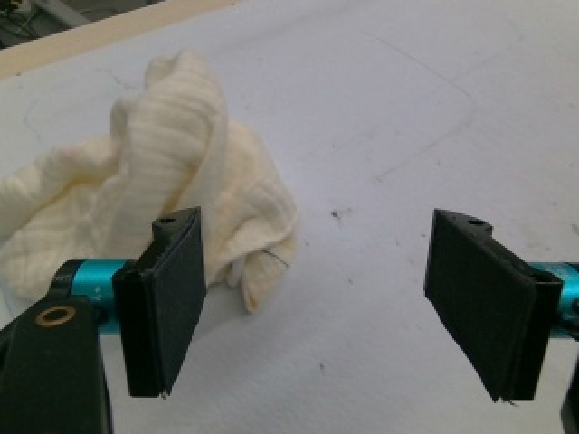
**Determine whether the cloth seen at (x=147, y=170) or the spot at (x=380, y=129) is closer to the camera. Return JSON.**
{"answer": "cloth seen at (x=147, y=170)"}

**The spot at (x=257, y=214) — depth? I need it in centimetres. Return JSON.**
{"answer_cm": 18.4}

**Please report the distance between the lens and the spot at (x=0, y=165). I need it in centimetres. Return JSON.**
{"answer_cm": 24.3}

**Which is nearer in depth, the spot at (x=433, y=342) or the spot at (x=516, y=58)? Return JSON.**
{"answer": "spot at (x=433, y=342)"}

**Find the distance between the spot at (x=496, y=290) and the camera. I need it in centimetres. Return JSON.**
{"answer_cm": 7.8}

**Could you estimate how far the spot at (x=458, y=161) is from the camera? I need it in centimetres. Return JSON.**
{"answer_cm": 27.0}

